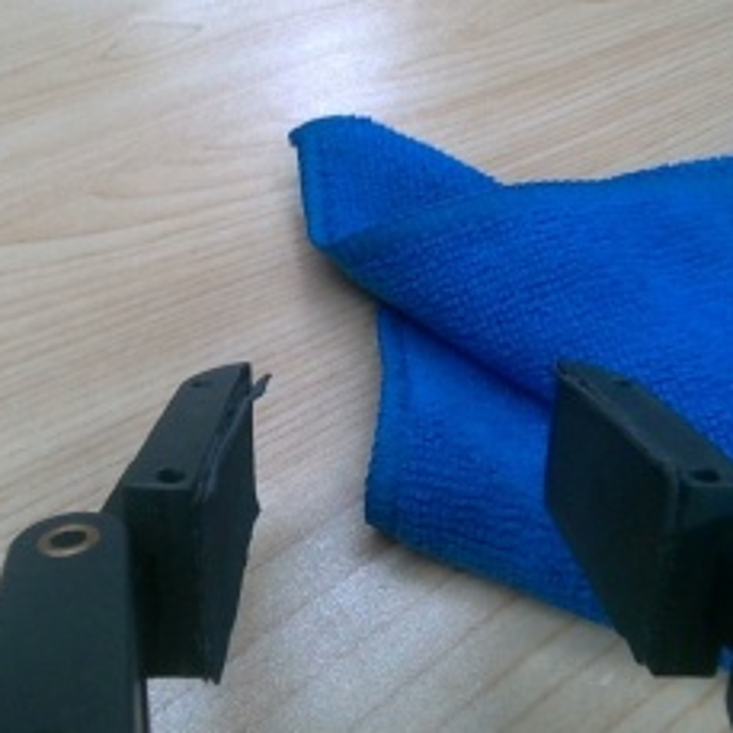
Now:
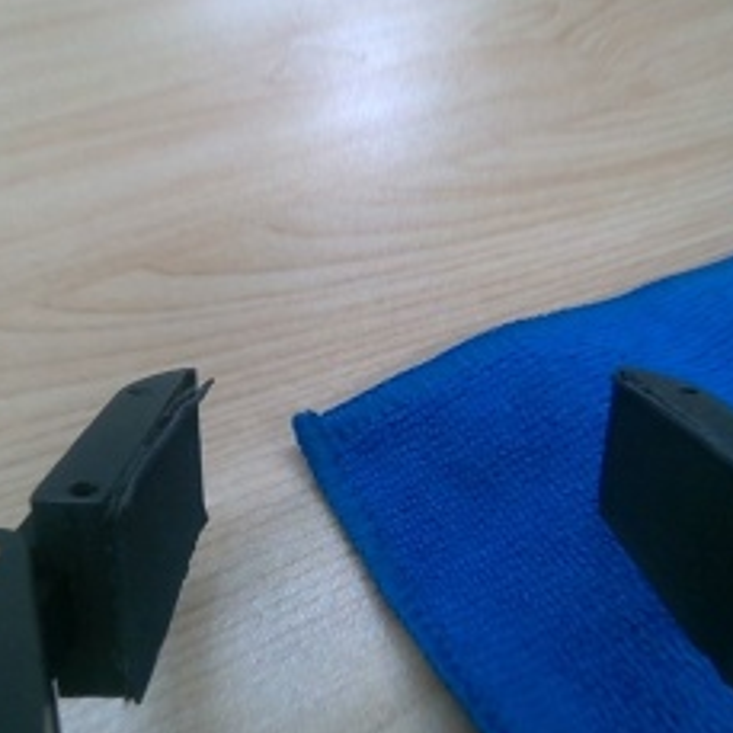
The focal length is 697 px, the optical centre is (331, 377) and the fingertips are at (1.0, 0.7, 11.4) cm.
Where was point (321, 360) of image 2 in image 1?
[135, 310]
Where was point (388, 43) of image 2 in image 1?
[224, 11]
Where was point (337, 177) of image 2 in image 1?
[163, 141]
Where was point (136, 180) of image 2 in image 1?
out of view
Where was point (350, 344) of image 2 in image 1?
[164, 294]
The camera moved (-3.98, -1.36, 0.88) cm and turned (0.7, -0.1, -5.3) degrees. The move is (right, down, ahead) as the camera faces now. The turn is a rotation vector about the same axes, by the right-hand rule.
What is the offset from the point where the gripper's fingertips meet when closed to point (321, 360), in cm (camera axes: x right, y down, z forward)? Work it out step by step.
Same point in image 1: (135, 310)
Lens distortion: small
Without the rotation = (135, 310) rotated by (-0.7, 0.1, 5.3) degrees = (143, 301)
Shift in x = 143 - 321 = -178 px
Pixels from centre = 143 - 331 = -188 px
Depth = (focal length · move right - pixels from centre · move ahead) / shift = (697 · (-3.98) - (-188) · 0.88) / (-178) = (-2774.06 - (-165.44)) / (-178) = -2608.62 / (-178) = 14.7 cm
Right of the camera = (x - centre x) · depth / focal length = (321 - 331) · 14.7 / 697 = -0.2 cm
Down from the camera = (y - centre y) · depth / focal length = (360 - 377) · 14.7 / 697 = -0.4 cm
From the fingertips = (right, down, depth) - fingertips = (-0.2, -0.4, 14.7) - (1.0, 0.7, 11.4) = (-1.2, -1.1, 3.3) cm
Is that point where the fingertips would close? no
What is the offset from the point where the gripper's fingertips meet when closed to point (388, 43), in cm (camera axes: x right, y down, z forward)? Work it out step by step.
Same point in image 1: (224, 11)
Lens distortion: small
Without the rotation = (224, 11) rotated by (-0.7, 0.1, 5.3) degrees = (260, 14)
Shift in x = 260 - 388 = -128 px
Pixels from centre = 260 - 331 = -71 px
Depth = (focal length · move right - pixels from centre · move ahead) / shift = (697 · (-3.98) - (-71) · 0.88) / (-128) = (-2774.06 - (-62.48)) / (-128) = -2711.58 / (-128) = 21.2 cm
Right of the camera = (x - centre x) · depth / focal length = (388 - 331) · 21.2 / 697 = 1.7 cm
Down from the camera = (y - centre y) · depth / focal length = (43 - 377) · 21.2 / 697 = -10.2 cm
From the fingertips = (right, down, depth) - fingertips = (1.7, -10.2, 21.2) - (1.0, 0.7, 11.4) = (0.7, -10.9, 9.8) cm
Is that point where the fingertips would close? no
